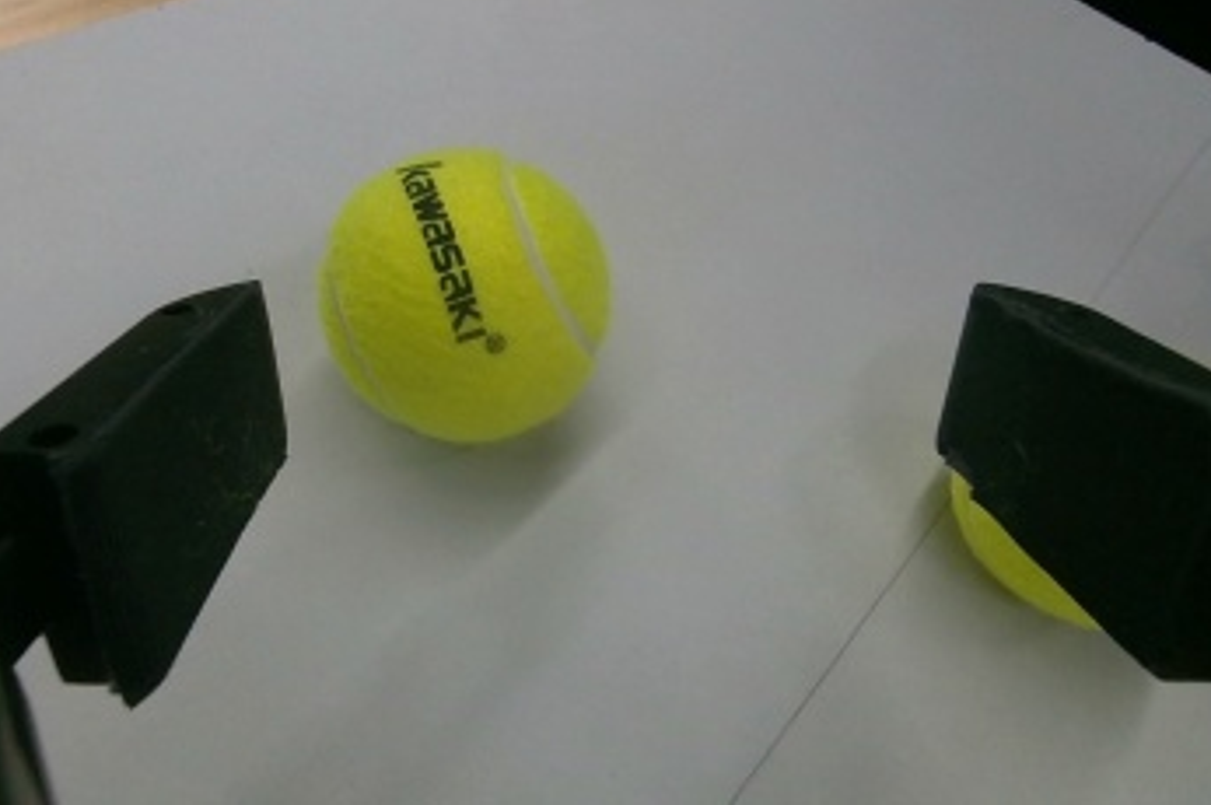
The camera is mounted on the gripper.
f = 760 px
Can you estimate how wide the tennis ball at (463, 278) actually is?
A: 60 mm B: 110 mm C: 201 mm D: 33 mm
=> A
